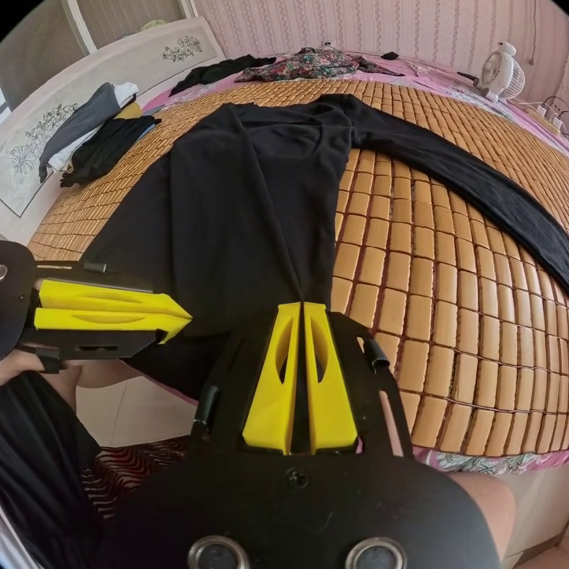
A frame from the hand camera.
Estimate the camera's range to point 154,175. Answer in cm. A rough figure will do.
32 centimeters
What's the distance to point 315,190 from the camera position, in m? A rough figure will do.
0.22 meters
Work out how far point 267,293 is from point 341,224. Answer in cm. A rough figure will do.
10 centimeters
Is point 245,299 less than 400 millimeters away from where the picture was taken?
yes
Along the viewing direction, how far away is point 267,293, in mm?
179 millimeters
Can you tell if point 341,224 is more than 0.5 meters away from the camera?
no
